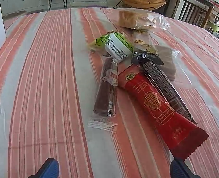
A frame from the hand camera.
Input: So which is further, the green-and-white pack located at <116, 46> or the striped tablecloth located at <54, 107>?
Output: green-and-white pack
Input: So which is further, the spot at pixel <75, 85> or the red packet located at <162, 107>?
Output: spot at pixel <75, 85>
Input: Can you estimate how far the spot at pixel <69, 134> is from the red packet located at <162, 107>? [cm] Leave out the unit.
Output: 10
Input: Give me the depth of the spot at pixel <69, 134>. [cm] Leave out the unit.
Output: 14
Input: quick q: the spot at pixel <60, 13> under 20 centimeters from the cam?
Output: no
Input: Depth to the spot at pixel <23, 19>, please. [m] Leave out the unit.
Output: 0.39
